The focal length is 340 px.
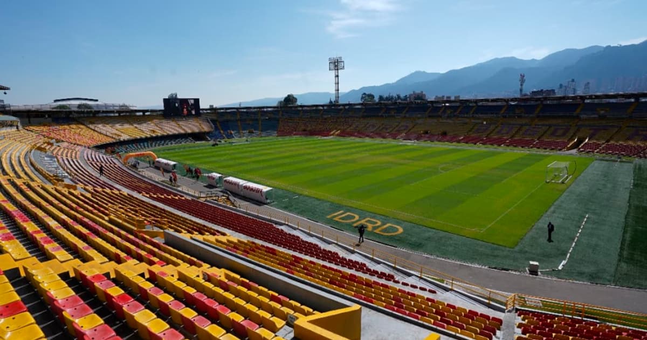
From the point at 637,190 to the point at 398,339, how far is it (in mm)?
35837

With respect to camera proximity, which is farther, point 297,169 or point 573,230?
point 297,169

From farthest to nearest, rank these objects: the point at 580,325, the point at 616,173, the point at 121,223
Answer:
the point at 616,173, the point at 121,223, the point at 580,325

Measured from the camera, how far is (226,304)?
876 cm

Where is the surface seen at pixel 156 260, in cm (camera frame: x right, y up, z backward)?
(-546, -296, -1116)

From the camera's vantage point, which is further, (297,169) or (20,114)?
(20,114)

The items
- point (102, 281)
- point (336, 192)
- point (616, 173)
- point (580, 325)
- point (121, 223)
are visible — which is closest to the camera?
point (102, 281)

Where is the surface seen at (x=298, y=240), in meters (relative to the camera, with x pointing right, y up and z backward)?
(-1.47, -4.21, -20.50)

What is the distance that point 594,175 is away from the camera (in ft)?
126

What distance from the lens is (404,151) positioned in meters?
58.7

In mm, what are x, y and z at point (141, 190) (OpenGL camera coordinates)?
(-16051, -1831, -30203)

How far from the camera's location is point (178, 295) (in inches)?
358

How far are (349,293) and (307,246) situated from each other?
8160mm

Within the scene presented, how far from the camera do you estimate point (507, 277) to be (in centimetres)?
1705

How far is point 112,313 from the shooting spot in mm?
7988

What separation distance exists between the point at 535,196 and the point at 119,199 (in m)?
33.7

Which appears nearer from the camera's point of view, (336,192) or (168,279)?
(168,279)

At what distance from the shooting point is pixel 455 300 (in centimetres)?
1369

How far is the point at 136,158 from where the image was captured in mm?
54062

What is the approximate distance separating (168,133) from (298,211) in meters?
63.0

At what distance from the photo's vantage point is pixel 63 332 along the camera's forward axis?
704cm

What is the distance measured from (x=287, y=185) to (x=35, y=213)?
23.6 meters

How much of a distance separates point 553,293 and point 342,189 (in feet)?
69.5
